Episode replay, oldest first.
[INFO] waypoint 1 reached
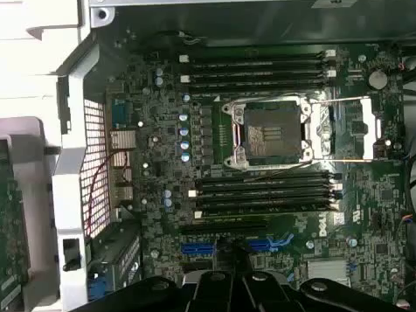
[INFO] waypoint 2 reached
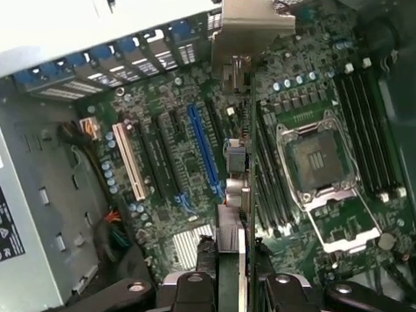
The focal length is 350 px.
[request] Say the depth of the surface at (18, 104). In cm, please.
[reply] Estimated at 26.7 cm.
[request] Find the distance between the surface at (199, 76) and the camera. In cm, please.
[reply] I'd estimate 37.6 cm.
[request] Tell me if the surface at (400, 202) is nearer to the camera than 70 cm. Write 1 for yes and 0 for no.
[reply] 1
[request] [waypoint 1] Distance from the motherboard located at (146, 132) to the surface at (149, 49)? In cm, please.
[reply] Somewhere around 8.3 cm.
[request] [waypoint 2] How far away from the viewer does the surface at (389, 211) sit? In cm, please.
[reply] I'd say 38.9 cm.
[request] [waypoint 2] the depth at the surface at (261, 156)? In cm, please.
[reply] I'd say 38.1 cm.
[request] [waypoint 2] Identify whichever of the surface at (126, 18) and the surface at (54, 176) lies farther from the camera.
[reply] The surface at (54, 176) is further away.
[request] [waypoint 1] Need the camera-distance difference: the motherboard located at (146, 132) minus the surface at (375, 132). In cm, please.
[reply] Close to 5.2 cm.
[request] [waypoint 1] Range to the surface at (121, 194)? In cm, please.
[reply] About 34.3 cm from the camera.
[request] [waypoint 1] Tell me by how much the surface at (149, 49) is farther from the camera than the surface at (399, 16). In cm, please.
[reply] by 7.1 cm
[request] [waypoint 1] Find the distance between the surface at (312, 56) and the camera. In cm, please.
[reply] 34.9 cm.
